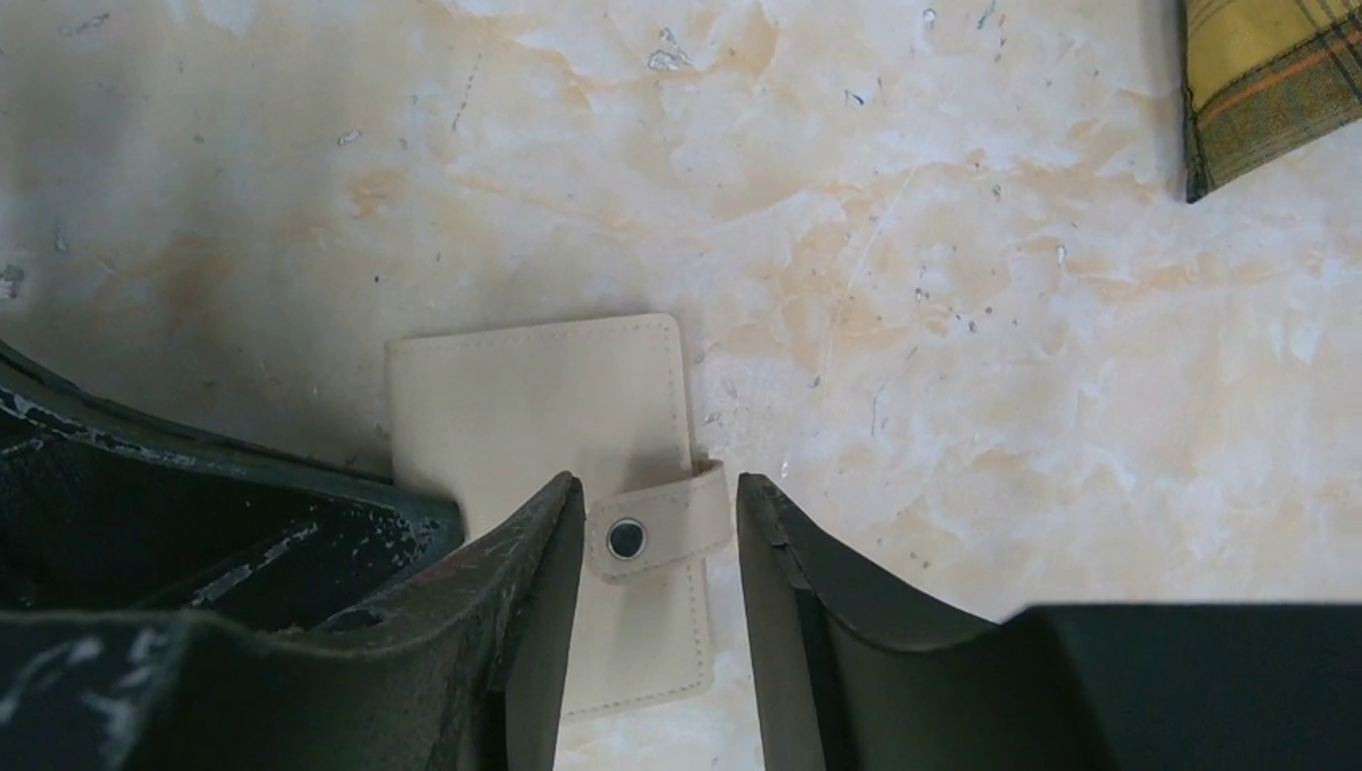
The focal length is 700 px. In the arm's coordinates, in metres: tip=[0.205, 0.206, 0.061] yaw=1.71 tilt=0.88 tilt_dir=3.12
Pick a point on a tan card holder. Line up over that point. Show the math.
Tan card holder: at (532, 402)
Spot straight below the gripper: (640, 467)
Offset right in the image ≈ -0.028 m
Offset up in the image ≈ 0.018 m
Image right, in the arm's axes = (cos(yaw), sin(yaw)) = (cos(1.71), sin(1.71)) = (-0.139, 0.990)
Image up, in the arm's axes = (-sin(yaw), cos(yaw)) = (-0.990, -0.139)
Move = offset right × image right + offset up × image up = -0.028 × (-0.139, 0.990) + 0.018 × (-0.990, -0.139) = (-0.014, -0.030) m
New position = tip + move = (0.205, 0.206) + (-0.014, -0.030) = (0.191, 0.176) m
Length of the move = √((-0.014)² + (-0.030)²) = 0.033 m
Lined up already (within 0.02 m)? 0.033 ≥ 0.02, so no
